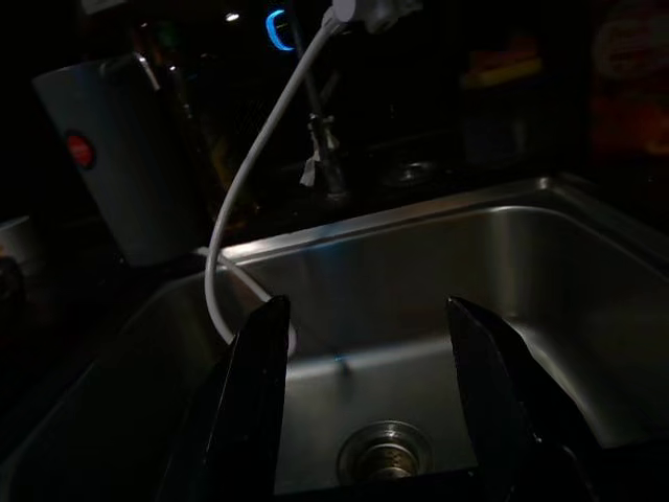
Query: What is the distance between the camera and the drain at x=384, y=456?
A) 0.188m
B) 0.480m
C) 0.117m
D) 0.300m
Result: B)
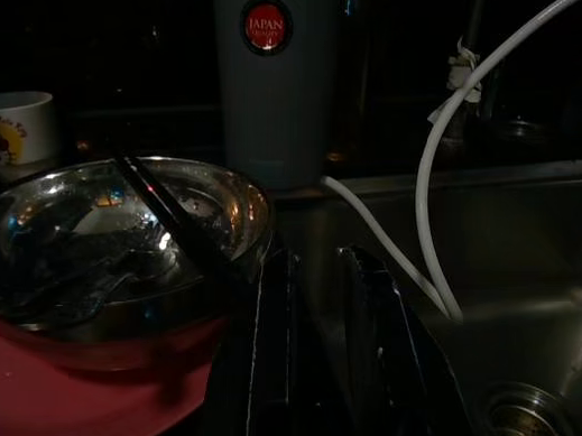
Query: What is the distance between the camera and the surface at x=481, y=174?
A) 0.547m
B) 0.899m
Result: A)
